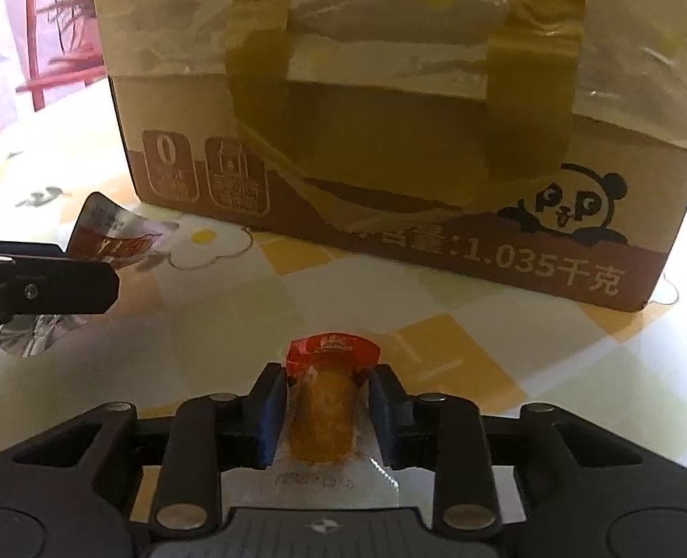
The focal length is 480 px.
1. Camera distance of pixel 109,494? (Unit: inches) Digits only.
2.6
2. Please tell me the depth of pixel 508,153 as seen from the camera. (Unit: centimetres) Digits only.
16.5
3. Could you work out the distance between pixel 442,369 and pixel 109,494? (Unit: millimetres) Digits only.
136
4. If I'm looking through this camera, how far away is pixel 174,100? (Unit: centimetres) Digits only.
22.3
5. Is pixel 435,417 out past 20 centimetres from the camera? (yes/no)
No.
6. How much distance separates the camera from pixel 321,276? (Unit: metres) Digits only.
0.226
